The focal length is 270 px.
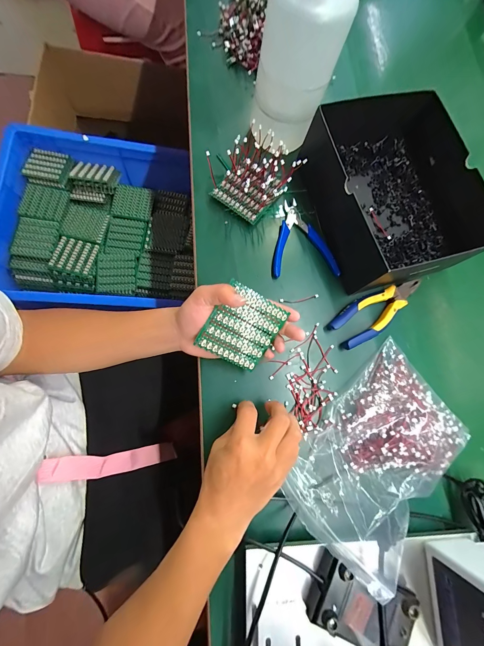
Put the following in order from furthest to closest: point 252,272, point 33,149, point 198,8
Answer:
point 33,149 > point 198,8 > point 252,272

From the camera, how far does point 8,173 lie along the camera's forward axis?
57.8cm

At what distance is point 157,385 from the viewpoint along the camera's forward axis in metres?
0.44

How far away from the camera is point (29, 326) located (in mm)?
328

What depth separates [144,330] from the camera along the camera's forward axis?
1.106ft

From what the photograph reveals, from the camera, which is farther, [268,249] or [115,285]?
[115,285]

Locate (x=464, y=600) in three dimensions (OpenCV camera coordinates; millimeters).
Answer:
(215, 268, 263)

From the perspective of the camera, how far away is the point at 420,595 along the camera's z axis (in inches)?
12.19

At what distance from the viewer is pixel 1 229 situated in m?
0.56

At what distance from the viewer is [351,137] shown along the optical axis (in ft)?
1.40

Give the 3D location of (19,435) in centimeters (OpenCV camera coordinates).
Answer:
(-24.2, 12.2, 29.4)

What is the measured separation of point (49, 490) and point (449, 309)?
0.98 m

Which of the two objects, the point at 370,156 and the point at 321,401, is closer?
the point at 321,401

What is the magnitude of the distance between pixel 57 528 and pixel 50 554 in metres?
0.03

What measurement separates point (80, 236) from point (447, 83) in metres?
0.88

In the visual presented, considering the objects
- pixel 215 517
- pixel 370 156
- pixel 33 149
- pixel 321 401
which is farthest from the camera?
pixel 33 149

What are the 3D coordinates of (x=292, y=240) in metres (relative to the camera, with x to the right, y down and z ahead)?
(0.074, -0.121, 0.400)

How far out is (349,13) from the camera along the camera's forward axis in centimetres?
28.9

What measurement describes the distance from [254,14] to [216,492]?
684mm

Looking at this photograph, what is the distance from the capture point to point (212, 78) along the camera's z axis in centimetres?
45.4

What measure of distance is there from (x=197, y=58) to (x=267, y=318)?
48.0 cm

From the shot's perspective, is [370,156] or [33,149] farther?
[33,149]

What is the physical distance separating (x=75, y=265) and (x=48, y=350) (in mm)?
324
